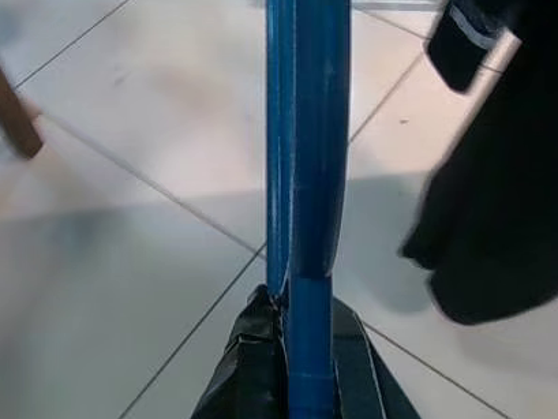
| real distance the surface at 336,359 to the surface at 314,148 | 3 cm |
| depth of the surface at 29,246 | 82 cm |
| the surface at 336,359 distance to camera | 8 cm |
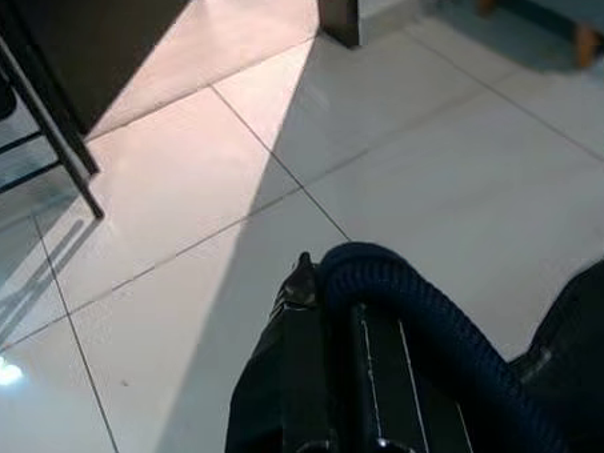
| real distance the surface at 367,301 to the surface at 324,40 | 146 cm |
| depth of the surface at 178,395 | 91 cm |
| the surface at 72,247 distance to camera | 110 cm |
